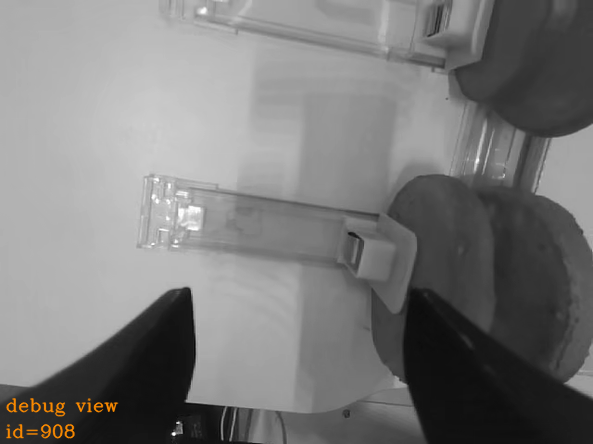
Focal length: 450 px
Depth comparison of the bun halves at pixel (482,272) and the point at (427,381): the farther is the bun halves at pixel (482,272).
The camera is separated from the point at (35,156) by 23.1cm.
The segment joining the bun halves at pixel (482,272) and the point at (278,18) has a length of 15.6cm.
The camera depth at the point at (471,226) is 16.9cm.
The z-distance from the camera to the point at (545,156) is 25.8cm.
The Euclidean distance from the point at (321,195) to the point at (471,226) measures 9.7cm.
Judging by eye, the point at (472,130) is 25.2cm from the camera.
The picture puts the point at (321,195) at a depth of 25.0cm.
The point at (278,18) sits 23.0cm from the camera.
